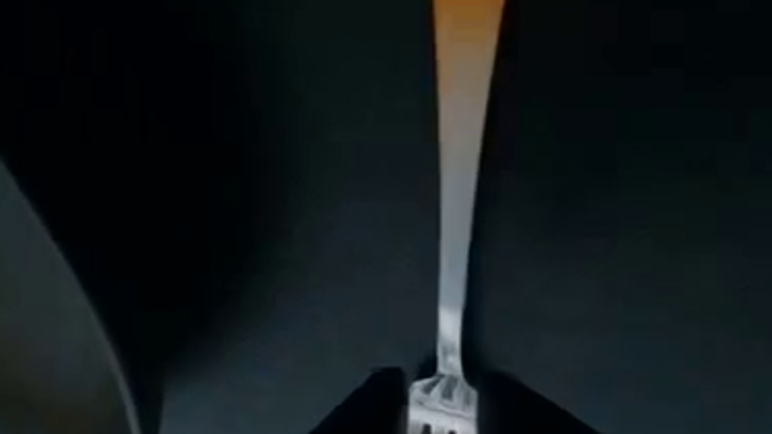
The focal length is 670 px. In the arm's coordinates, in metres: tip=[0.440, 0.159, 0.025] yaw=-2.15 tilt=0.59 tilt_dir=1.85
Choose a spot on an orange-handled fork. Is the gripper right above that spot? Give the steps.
Orange-handled fork: at (453, 282)
Spot straight below the gripper: (503, 292)
Offset right in the image ≈ -0.010 m
Offset up in the image ≈ 0.001 m
Image right, in the arm's axes = (cos(yaw), sin(yaw)) = (cos(-2.15), sin(-2.15)) = (-0.547, -0.837)
Image up, in the arm's axes = (-sin(yaw), cos(yaw)) = (0.837, -0.547)
Move = offset right × image right + offset up × image up = -0.010 × (-0.547, -0.837) + 0.001 × (0.837, -0.547) = (0.006, 0.008) m
Goal = tip + move = (0.440, 0.159) + (0.006, 0.008) = (0.446, 0.167) m
Distance to move = √(0.006² + 0.008²) = 0.010 m
Lined up (within 0.02 m)? 0.010 < 0.02, so yes
